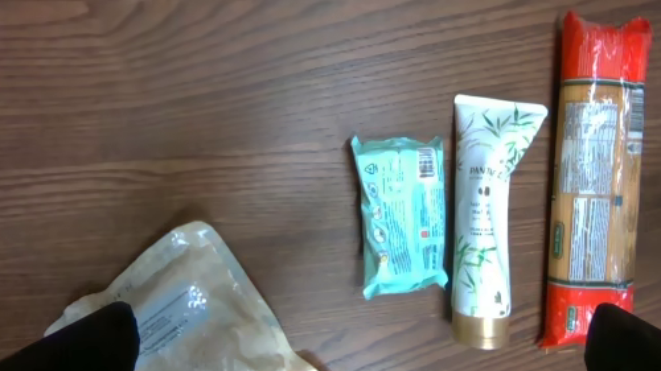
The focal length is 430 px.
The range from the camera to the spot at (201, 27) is 0.341 meters.
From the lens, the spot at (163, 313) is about 0.319 meters away.
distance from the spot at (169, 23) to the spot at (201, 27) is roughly 0.024 meters
